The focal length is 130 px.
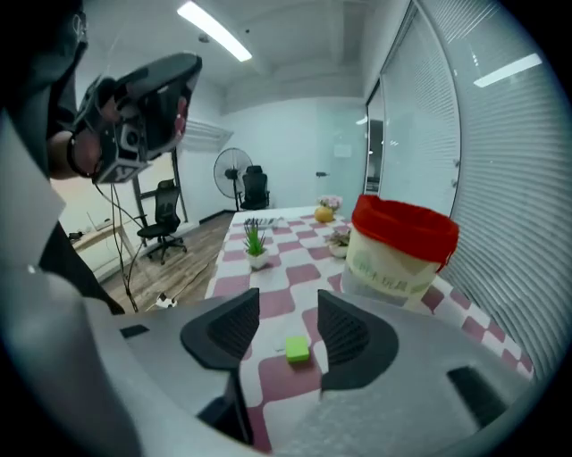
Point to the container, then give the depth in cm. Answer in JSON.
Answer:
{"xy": [398, 254], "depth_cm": 13.8}

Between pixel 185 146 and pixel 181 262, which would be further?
pixel 185 146

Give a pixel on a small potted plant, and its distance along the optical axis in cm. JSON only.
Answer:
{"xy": [256, 243], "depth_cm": 33.2}

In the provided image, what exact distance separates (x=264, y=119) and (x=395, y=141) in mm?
2410

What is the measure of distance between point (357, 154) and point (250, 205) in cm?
216.5

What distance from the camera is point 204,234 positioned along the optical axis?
2.363 m

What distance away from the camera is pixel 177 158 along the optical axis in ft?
6.993

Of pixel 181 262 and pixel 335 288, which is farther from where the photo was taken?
pixel 181 262

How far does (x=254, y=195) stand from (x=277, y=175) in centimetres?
65.4

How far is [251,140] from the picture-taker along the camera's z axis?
2549 millimetres

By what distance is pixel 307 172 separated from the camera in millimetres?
2419

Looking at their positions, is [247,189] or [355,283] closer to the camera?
[355,283]

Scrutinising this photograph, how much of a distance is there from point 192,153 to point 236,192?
1.555 metres

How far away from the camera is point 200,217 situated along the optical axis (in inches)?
111.68

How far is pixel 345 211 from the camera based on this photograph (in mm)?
2478

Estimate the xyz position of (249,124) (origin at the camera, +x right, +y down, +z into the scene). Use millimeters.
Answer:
(-793, -2142, 2426)

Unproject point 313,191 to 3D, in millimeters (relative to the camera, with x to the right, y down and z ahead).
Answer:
(507, -639, 2515)

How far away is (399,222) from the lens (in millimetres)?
132

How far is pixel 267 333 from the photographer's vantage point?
187mm

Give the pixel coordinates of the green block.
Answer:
[298,350]
